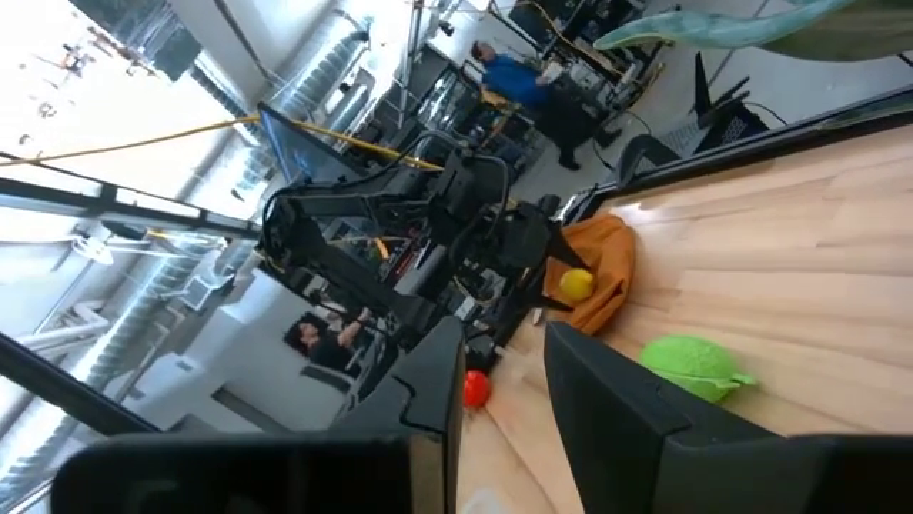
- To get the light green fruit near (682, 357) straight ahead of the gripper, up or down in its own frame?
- Down.
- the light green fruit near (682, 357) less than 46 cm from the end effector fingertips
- Yes.
